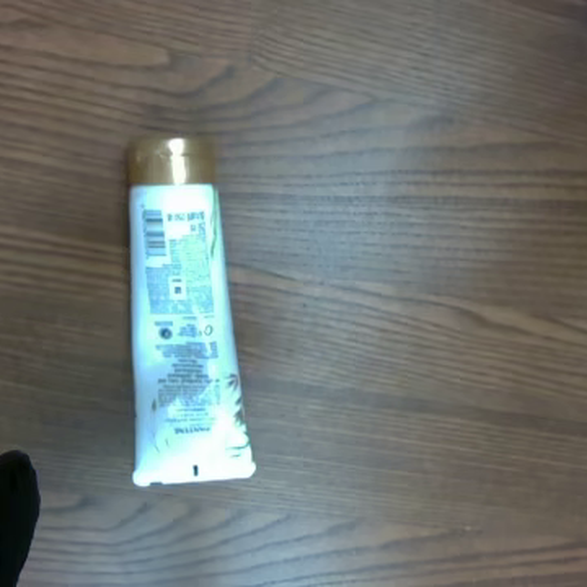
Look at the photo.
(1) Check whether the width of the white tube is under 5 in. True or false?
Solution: True
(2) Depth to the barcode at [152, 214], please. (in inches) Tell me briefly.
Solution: Close to 11.4 in.
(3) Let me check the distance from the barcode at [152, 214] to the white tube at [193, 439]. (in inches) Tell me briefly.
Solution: Somewhere around 5.4 in.
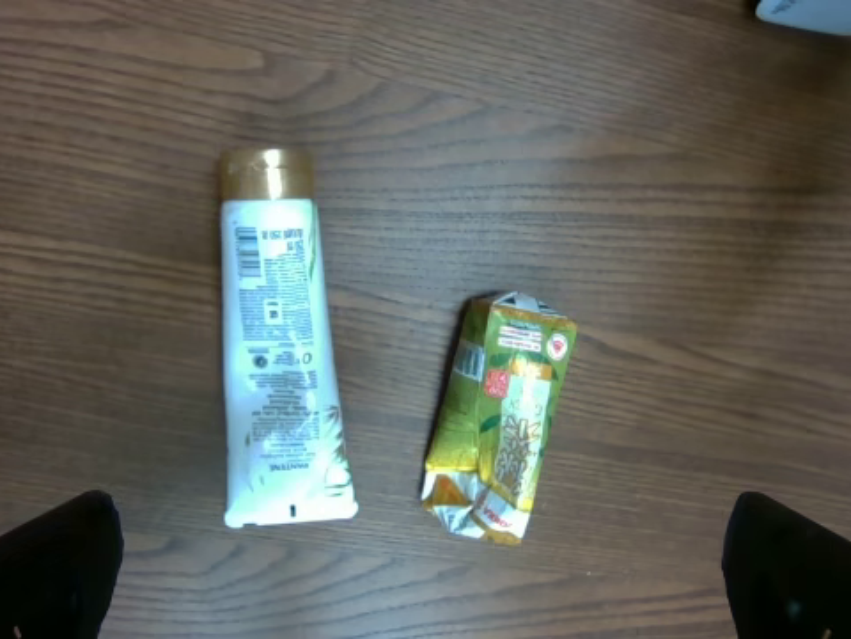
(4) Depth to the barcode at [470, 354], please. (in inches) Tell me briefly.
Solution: Close to 12.8 in.
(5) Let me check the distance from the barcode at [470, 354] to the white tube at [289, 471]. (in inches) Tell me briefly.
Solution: Somewhere around 4.8 in.
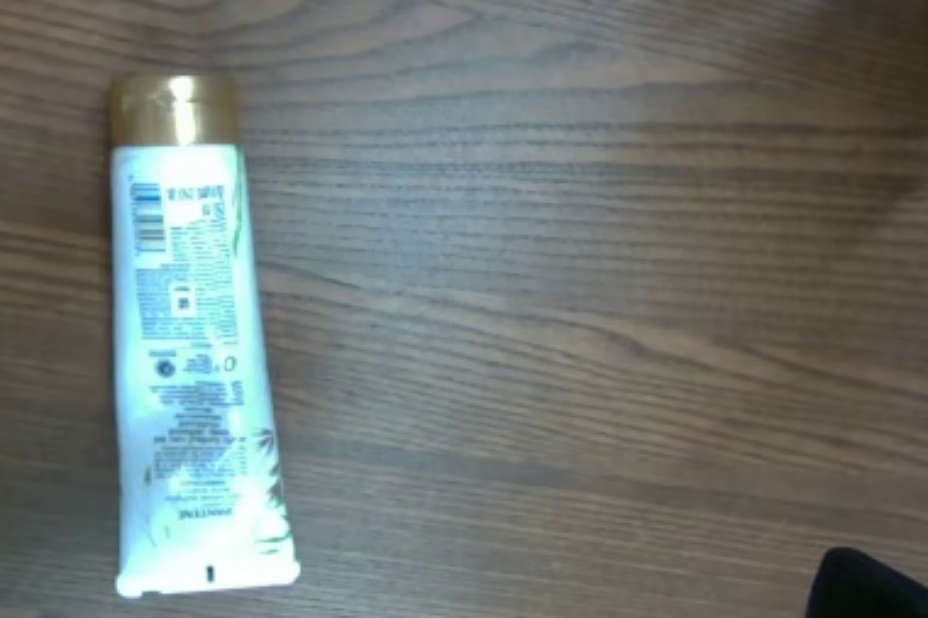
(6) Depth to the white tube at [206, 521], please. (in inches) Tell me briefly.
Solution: Close to 12.8 in.
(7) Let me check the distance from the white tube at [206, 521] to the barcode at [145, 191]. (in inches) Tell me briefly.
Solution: Somewhere around 5.3 in.
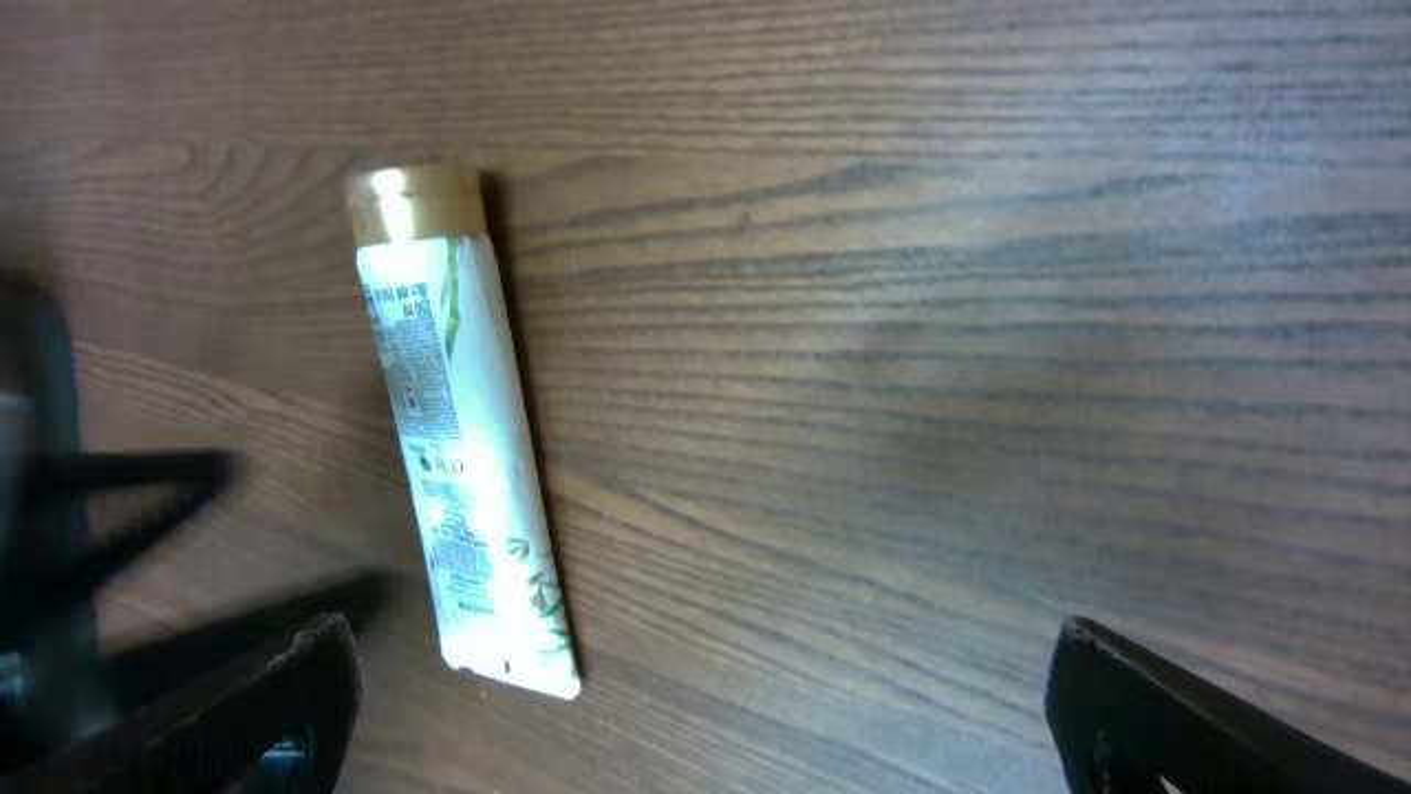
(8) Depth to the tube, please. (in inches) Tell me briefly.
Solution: Close to 10.0 in.
